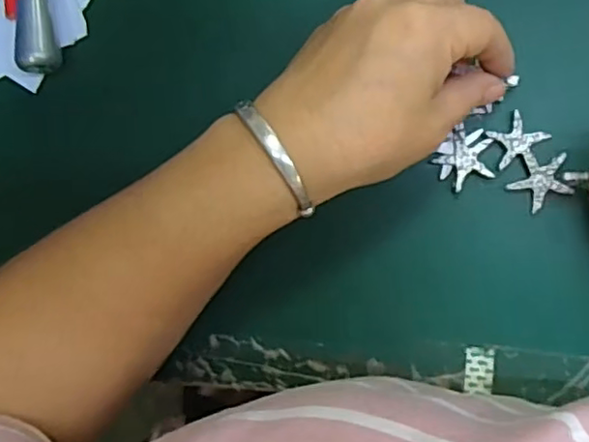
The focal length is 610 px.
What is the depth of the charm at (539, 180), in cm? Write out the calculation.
Opposite edges: (505, 189), (573, 189)
Real size ≈ 3.2 cm
Size in pixels = 573 - 505 = 68 px
Distance from the camera = focal length × real size / size in pixels = 610 × 3.2 / 68 = 28.7 cm
